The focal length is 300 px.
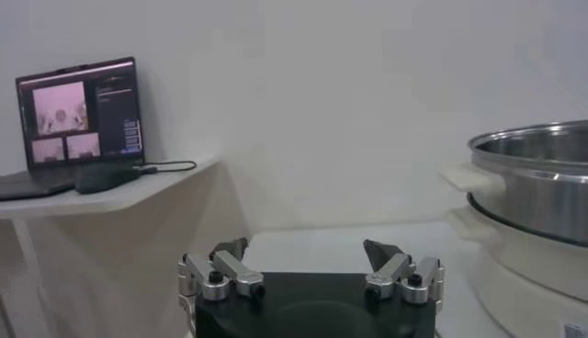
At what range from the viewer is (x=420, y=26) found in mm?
624

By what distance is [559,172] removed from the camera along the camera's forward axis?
0.26 metres

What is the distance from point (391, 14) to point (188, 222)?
68.2cm

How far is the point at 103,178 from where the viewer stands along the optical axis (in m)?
0.48

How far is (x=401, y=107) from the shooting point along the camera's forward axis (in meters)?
0.66

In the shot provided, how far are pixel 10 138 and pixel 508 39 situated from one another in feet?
4.04

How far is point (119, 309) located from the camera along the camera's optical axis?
2.836ft

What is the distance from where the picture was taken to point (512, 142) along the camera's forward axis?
41.1cm

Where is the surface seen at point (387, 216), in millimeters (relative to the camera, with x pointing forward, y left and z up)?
(707, -214, -107)

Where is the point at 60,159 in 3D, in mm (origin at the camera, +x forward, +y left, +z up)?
(751, 592, 28)

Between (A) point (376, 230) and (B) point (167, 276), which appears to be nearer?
(A) point (376, 230)

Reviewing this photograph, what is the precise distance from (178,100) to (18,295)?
2.444ft

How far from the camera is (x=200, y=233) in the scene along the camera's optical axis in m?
0.78

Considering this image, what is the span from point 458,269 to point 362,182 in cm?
26.8

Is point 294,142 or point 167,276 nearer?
point 294,142

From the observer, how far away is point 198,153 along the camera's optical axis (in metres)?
0.74

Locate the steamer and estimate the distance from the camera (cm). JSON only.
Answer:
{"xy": [541, 180], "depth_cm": 26.8}

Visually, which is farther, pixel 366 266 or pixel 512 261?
pixel 366 266
